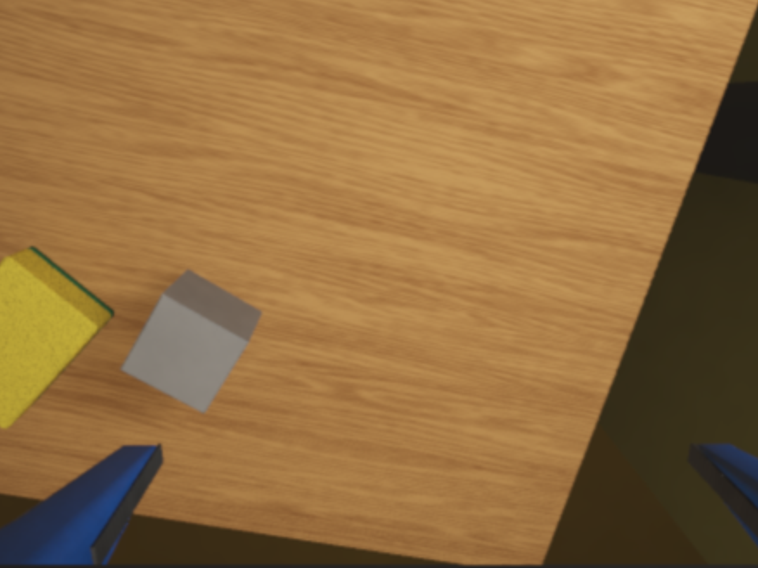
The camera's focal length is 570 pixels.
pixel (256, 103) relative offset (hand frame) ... Left by 3.3 inches, up by 2.8 inches, forward by 11.4 inches.
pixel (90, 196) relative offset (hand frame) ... Left by 7.7 inches, up by 0.5 inches, forward by 11.3 inches.
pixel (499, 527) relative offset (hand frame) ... Right by 3.8 inches, down by 10.3 inches, forward by 11.8 inches.
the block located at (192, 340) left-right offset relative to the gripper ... Left by 4.7 inches.
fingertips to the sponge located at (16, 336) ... 14.2 inches.
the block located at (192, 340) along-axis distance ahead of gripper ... 9.1 inches.
